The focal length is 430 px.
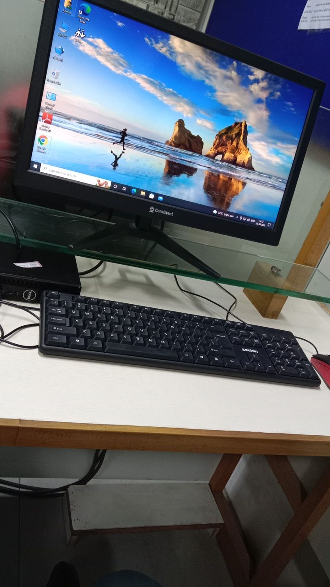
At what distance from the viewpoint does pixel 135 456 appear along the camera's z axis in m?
1.47

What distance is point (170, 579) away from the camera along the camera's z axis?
128 cm

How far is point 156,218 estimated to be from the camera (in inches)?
34.6

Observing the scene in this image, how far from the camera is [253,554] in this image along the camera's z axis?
4.66 feet

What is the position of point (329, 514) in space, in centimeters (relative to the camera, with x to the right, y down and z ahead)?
(46, 62, 119)

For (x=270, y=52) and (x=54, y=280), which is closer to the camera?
(x=54, y=280)

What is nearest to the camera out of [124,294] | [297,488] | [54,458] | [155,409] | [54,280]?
[155,409]

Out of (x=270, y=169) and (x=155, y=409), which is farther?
(x=270, y=169)

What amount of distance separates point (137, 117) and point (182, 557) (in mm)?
1301

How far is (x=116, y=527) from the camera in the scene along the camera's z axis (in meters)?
1.26

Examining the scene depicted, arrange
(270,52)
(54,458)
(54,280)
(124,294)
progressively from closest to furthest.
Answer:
(54,280) < (124,294) < (54,458) < (270,52)

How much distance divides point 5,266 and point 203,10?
2.42 meters

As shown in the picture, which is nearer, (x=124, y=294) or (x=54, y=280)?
(x=54, y=280)

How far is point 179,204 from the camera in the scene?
34.8 inches

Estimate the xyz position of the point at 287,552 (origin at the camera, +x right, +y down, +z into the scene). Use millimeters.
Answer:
(325, 687, 1139)

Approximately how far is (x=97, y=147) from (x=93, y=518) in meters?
1.04

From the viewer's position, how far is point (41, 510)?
133 cm

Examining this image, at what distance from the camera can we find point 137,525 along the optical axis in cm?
129

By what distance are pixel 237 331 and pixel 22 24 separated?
2.53ft

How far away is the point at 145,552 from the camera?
1.34 metres

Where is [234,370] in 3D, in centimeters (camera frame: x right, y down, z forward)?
(12, 14, 77)

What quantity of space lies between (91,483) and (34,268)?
3.17 feet

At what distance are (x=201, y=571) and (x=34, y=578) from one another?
52 centimetres
